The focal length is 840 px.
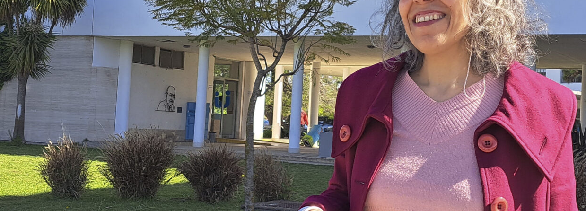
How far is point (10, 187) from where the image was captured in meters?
12.4

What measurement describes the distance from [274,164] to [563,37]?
930cm

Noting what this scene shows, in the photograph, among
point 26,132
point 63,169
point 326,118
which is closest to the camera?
point 63,169

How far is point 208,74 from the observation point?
26775 millimetres

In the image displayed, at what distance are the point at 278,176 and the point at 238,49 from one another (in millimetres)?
15246

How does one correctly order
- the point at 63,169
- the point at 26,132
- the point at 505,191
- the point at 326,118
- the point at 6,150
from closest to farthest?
the point at 505,191, the point at 63,169, the point at 6,150, the point at 26,132, the point at 326,118

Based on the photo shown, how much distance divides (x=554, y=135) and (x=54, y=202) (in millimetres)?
9672

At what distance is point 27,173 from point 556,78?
30566 mm

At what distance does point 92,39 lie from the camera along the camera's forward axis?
23900 millimetres

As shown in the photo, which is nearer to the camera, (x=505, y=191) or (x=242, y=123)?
(x=505, y=191)

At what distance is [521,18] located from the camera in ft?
6.86

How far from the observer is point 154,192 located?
11562 mm

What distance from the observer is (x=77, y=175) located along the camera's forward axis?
37.0ft

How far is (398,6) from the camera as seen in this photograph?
216 cm

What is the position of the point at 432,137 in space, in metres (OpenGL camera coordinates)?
(0.32, -0.07, -1.91)

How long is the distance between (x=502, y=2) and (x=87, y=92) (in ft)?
75.5

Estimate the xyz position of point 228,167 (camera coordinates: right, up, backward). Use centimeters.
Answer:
(-88, -84, -1152)

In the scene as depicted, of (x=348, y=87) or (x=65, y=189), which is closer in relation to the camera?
(x=348, y=87)

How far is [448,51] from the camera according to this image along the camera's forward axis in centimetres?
203

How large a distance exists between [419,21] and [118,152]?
9.81 metres

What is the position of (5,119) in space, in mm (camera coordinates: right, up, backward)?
(-8586, -426, -25267)

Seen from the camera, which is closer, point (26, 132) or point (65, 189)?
point (65, 189)

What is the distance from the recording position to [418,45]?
6.49 ft
